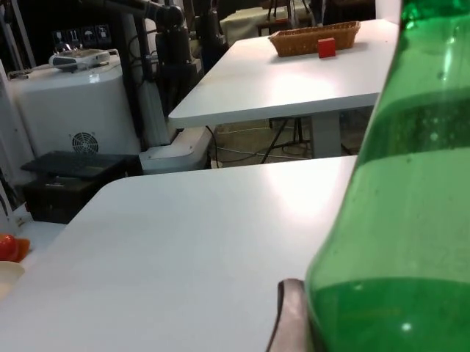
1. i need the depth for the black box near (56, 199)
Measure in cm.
The distance between the lens and the black box near (56, 199) is 120.6 cm.
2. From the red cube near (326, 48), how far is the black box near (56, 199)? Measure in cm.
Measured point to point, the red cube near (326, 48) and the black box near (56, 199) are 86.0 cm apart.
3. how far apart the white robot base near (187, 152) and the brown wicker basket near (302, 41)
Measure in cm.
The direct distance between the white robot base near (187, 152) and the brown wicker basket near (302, 41) works out to 50.4 cm.
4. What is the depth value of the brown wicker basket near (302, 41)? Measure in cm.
From the viewpoint of this photo, the brown wicker basket near (302, 41) is 139.3 cm away.
